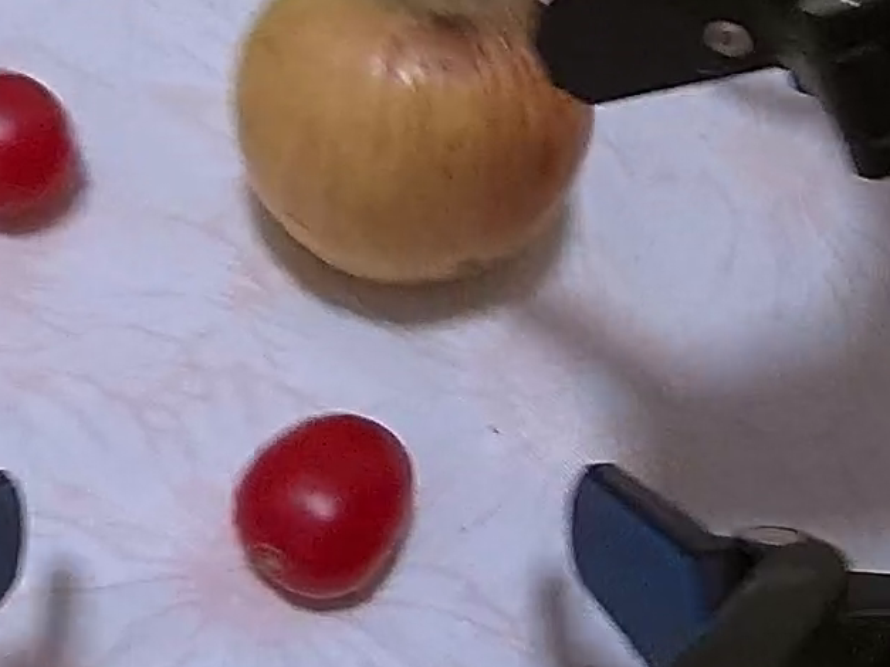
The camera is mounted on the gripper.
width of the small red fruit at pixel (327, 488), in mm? Around 29 mm.
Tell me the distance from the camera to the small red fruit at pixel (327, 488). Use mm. Around 175 mm.
